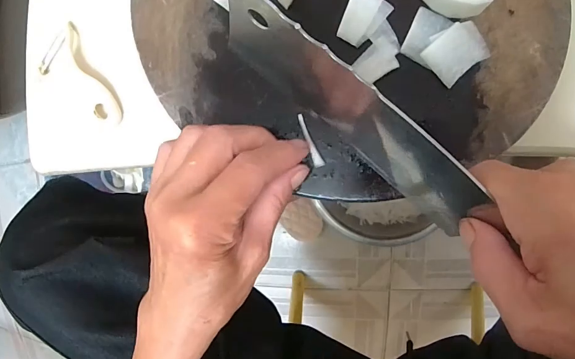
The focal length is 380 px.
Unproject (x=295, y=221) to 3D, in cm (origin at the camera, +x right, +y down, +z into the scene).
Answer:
(1.7, 8.2, 75.6)

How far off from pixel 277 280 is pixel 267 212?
1.933ft

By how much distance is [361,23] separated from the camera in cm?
21.0

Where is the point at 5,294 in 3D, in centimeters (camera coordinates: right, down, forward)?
(-24.2, 9.5, 25.1)

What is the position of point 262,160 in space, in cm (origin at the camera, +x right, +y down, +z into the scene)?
(-1.2, -1.0, 19.0)

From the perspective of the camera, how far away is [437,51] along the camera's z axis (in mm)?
203

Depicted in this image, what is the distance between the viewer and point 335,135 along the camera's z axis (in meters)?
0.230

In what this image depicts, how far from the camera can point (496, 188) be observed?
130 millimetres

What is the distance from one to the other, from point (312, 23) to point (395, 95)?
67 mm

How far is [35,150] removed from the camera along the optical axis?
0.327m

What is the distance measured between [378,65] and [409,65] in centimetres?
2.2

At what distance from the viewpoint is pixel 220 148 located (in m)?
0.191

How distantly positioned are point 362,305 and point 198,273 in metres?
0.649

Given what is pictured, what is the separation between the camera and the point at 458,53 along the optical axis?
20.0cm

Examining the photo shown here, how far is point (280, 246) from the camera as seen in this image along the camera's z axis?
2.538 ft

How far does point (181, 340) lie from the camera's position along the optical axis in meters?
0.202
